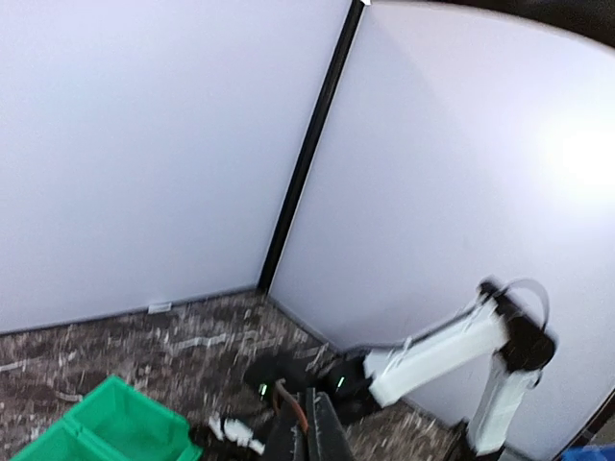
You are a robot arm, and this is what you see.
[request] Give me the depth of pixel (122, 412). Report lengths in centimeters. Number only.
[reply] 43.6
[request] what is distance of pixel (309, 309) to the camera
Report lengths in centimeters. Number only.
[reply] 98.6
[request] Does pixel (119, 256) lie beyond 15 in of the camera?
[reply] yes
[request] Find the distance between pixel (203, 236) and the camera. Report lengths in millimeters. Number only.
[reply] 804
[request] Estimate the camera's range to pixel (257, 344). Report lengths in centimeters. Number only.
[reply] 74.8
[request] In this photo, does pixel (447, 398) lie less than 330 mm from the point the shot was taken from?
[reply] no
